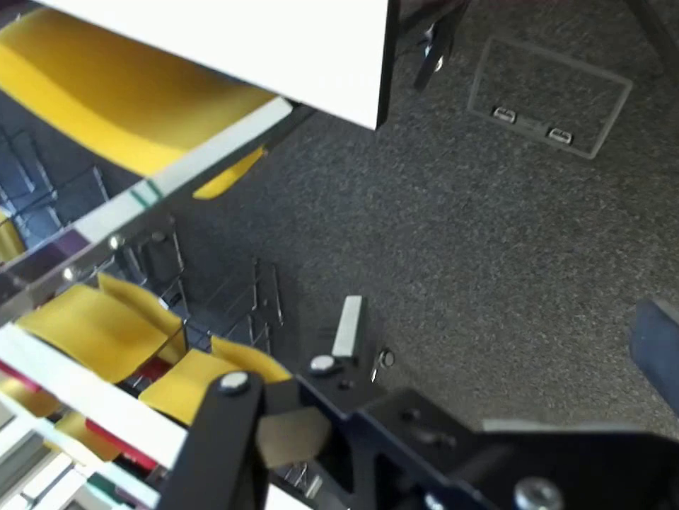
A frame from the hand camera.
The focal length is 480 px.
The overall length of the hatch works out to 35.4 centimeters.
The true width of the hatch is 20.8 centimeters.
